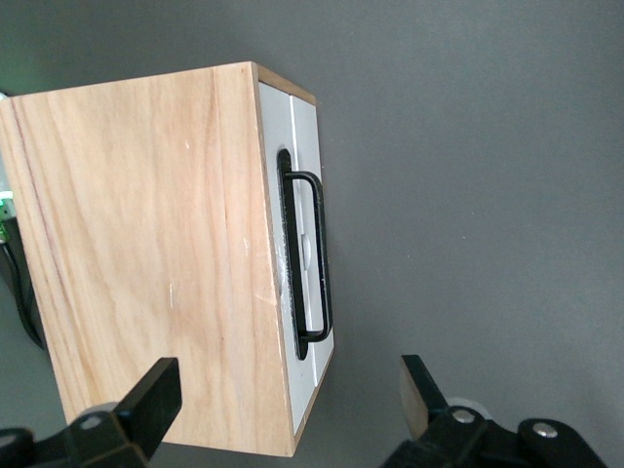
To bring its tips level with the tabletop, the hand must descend 35.4 centimeters.
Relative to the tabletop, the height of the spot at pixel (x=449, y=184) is 0.0 centimeters.
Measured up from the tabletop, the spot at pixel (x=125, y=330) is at 21.4 centimeters.
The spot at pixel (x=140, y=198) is 21.6 centimeters above the tabletop.
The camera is 49.4 centimeters above the tabletop.
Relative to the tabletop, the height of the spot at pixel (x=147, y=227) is 21.6 centimeters.
